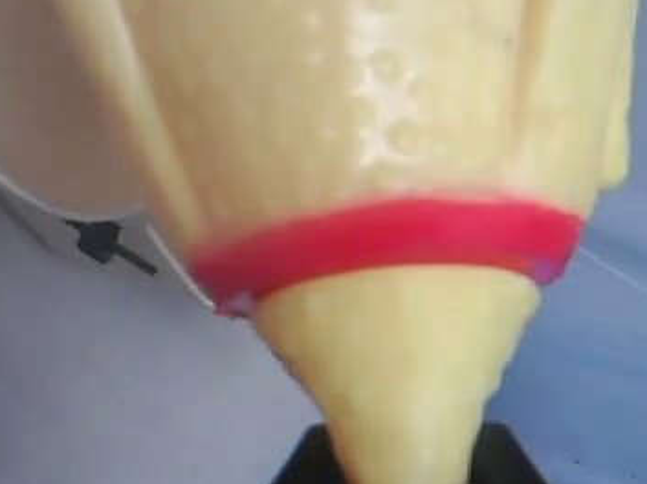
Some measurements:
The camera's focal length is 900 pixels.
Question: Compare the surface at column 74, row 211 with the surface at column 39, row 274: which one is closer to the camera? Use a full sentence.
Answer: When the surface at column 74, row 211 and the surface at column 39, row 274 are compared by distance to the camera, the closer is the surface at column 74, row 211.

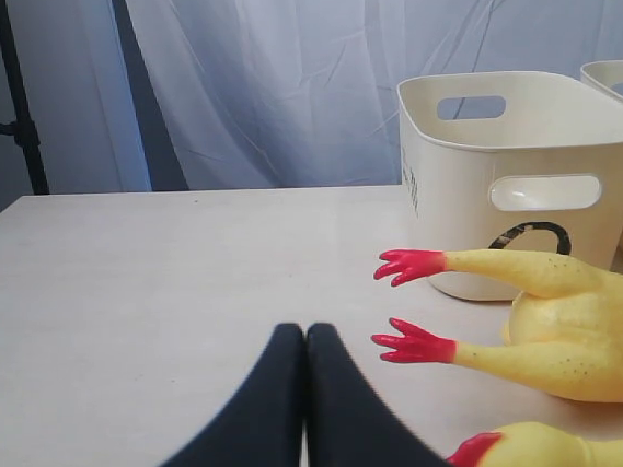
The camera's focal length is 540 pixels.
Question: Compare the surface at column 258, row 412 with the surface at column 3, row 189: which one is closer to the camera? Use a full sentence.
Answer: When the surface at column 258, row 412 and the surface at column 3, row 189 are compared by distance to the camera, the closer is the surface at column 258, row 412.

